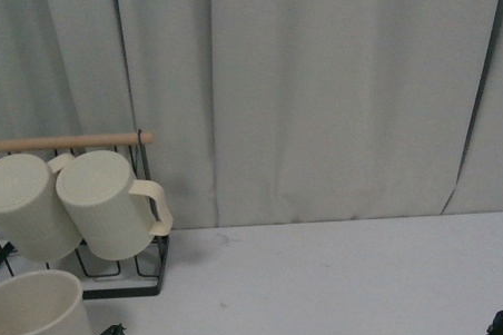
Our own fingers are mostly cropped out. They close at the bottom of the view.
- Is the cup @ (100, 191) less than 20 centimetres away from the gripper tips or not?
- no
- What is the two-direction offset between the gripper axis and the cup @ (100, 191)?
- left 15.5 centimetres, down 11.2 centimetres
